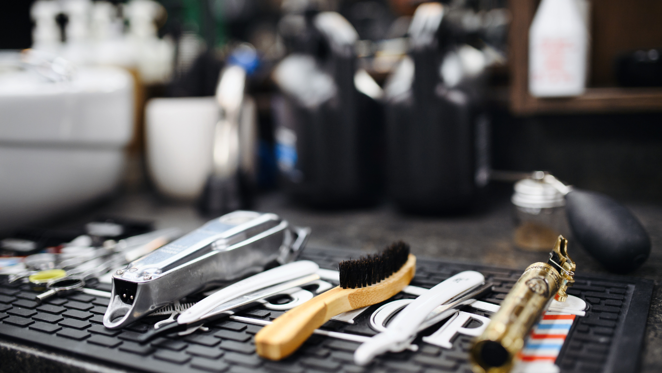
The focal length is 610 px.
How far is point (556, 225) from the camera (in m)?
0.533
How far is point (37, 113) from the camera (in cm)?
60.0
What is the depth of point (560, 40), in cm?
59.6
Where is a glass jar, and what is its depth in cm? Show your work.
Location: (538, 214)
Opposite edges: (535, 179), (541, 250)
Size in pixels = √((541 - 535)² + (250 - 179)²) = 71 px
True size ≈ 6.2 cm
Distance = focal length × true size / size in pixels = 610 × 6.2 / 71 = 53.3 cm
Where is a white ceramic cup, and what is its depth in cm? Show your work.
Location: (180, 144)
Opposite edges: (178, 198), (183, 97)
Size in pixels = √((183 - 178)² + (198 - 97)²) = 101 px
True size ≈ 12.6 cm
Distance = focal length × true size / size in pixels = 610 × 12.6 / 101 = 76.1 cm
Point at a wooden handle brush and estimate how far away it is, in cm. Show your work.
Location: (340, 298)
Opposite edges: (257, 350), (412, 255)
Size in pixels = √((412 - 257)² + (350 - 255)²) = 182 px
True size ≈ 11.8 cm
Distance = focal length × true size / size in pixels = 610 × 11.8 / 182 = 39.5 cm
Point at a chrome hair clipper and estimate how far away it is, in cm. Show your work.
Location: (200, 262)
Opposite edges: (103, 316), (308, 228)
Size in pixels = √((308 - 103)² + (316 - 228)²) = 223 px
True size ≈ 15.5 cm
Distance = focal length × true size / size in pixels = 610 × 15.5 / 223 = 42.4 cm
